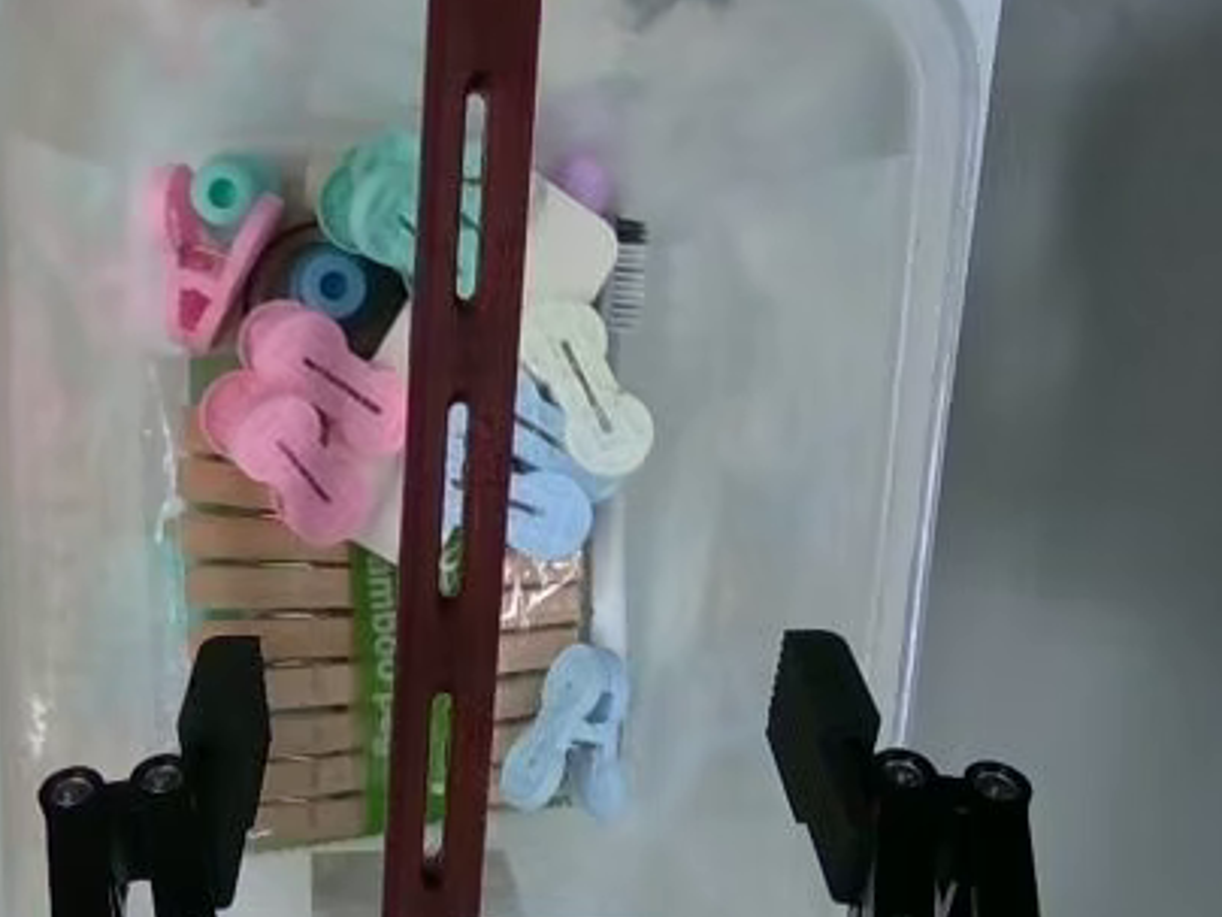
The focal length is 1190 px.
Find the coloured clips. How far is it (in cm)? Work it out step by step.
Location: (340, 367)
Edge pixels: (259, 483), (358, 357)
Apparent size = √((358 - 259)² + (483 - 357)²) = 160 px
True size ≈ 4.5 cm
Distance from the camera = focal length · true size / apparent size = 1190 · 4.5 / 160 = 33.5 cm
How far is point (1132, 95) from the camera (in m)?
0.941
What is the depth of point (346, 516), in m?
0.341
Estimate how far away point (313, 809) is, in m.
0.363
